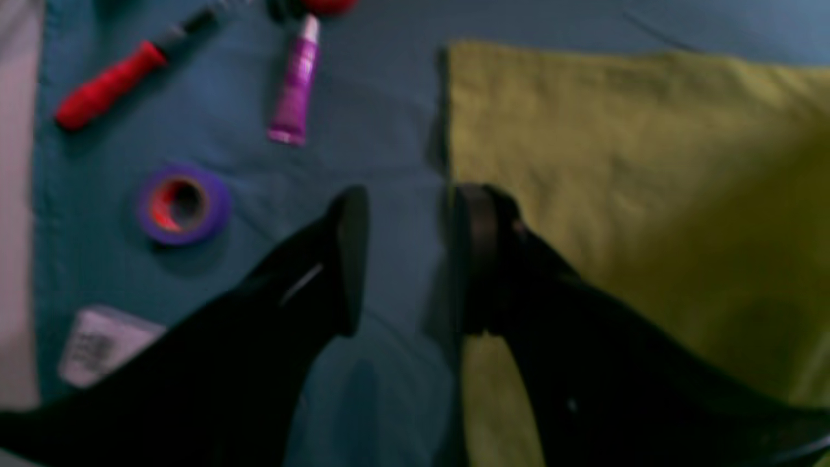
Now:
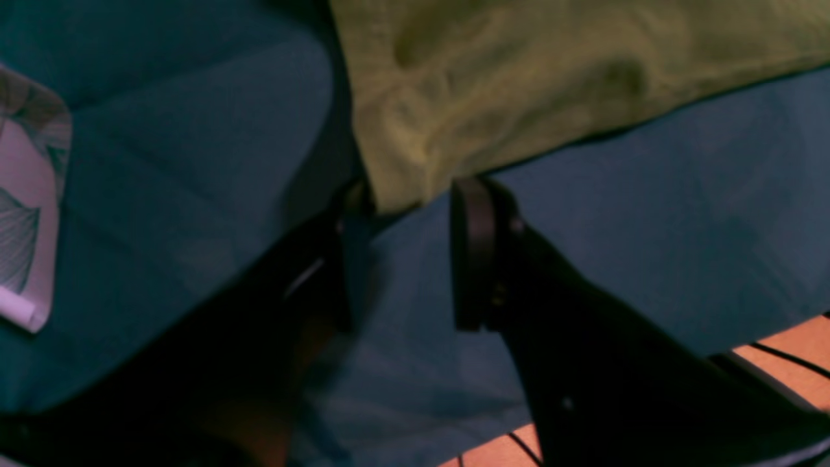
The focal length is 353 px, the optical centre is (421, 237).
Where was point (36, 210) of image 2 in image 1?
out of view
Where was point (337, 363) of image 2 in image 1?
out of view
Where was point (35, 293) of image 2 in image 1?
out of view
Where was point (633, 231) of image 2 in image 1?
out of view
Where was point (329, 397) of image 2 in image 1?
out of view
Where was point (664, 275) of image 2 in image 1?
out of view
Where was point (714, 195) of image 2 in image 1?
out of view
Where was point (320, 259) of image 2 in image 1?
on the gripper
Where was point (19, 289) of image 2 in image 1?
out of view
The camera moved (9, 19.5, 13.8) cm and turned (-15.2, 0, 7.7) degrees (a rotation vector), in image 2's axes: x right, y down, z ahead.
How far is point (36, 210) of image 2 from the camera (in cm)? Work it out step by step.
Match in image 1: out of view, so can't triangulate
Depth ≈ 14.3 cm
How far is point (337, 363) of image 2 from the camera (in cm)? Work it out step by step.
Match in image 1: out of view, so can't triangulate
Depth ≈ 15.9 cm
